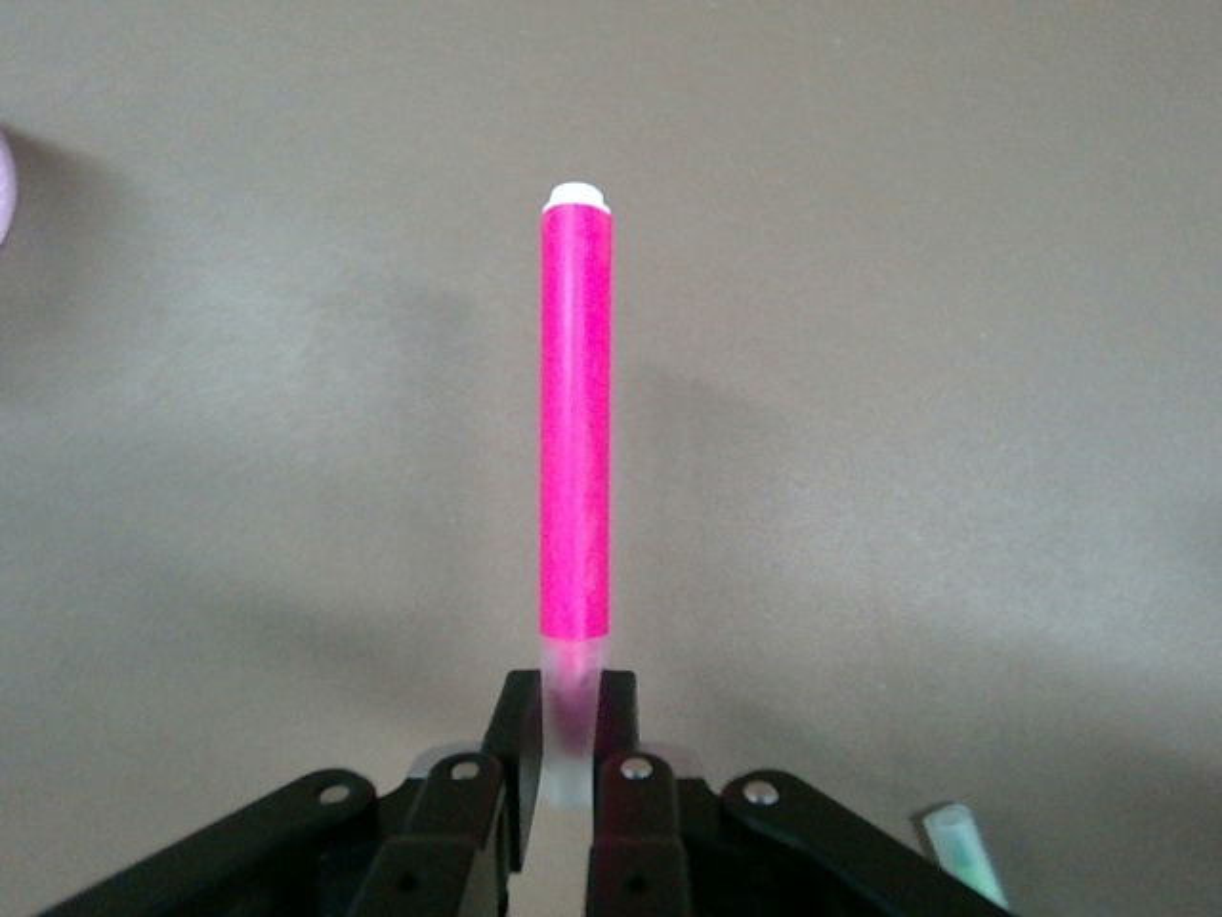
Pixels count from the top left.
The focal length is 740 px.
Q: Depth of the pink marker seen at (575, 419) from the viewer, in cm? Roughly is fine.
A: about 15 cm
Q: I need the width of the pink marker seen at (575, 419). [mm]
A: about 14 mm
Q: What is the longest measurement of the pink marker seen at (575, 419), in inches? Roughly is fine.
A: about 5 in
